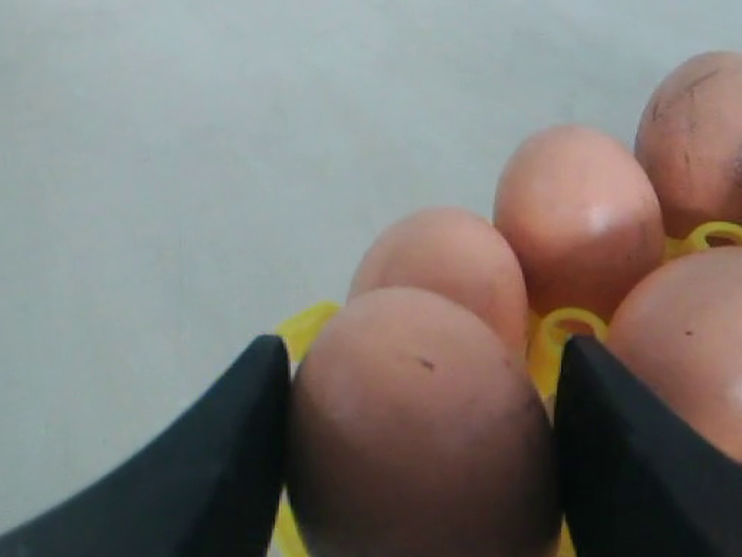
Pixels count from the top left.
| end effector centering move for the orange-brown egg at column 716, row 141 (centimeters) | right by 7.7, then up by 1.9 |
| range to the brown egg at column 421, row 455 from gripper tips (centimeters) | 2.8 |
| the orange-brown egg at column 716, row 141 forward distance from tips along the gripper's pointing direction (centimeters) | 8.1 |
